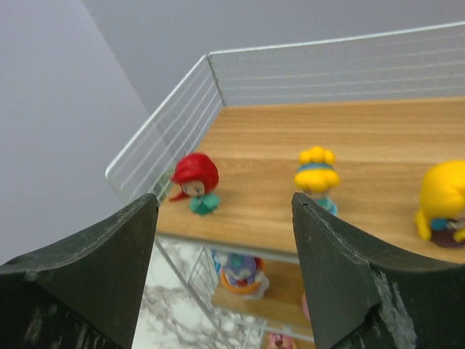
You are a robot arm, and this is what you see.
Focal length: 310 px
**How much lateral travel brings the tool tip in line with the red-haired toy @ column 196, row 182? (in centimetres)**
Maybe 2.4 centimeters to the left.

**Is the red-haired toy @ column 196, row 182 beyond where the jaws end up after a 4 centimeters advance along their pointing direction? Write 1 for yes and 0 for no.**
1

